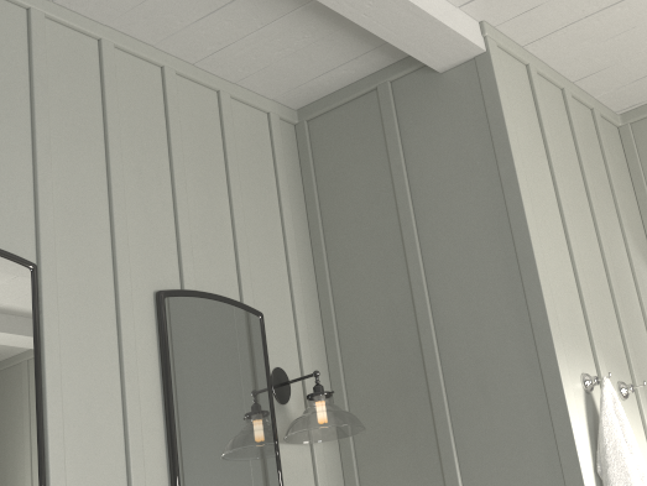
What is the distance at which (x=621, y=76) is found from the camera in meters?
3.80

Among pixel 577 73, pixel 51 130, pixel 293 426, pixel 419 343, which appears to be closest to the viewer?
pixel 51 130

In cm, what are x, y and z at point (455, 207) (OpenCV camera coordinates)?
(40, -11, 327)

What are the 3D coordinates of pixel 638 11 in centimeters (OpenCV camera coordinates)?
(99, -73, 339)

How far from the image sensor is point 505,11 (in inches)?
129

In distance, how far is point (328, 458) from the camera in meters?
3.29

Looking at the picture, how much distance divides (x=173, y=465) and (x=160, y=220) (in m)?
0.67

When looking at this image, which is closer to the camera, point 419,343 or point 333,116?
point 419,343

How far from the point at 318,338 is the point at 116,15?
116 cm

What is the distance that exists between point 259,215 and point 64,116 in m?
0.76

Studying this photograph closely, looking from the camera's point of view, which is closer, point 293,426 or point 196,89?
point 293,426

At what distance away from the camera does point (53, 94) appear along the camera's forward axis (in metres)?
2.84

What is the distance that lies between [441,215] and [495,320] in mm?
378

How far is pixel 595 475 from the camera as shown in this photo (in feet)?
9.68

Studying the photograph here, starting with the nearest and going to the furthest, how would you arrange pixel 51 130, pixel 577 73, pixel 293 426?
pixel 51 130 → pixel 293 426 → pixel 577 73

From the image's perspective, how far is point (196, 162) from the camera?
10.6 ft

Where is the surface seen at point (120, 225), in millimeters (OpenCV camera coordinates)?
(-529, -46, 2867)

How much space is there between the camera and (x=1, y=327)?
8.07 feet

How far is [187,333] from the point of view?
2937 millimetres

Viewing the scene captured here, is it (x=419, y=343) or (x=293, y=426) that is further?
(x=419, y=343)

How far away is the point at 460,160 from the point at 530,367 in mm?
670

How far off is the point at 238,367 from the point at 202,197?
512 mm

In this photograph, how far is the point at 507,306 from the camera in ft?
10.2
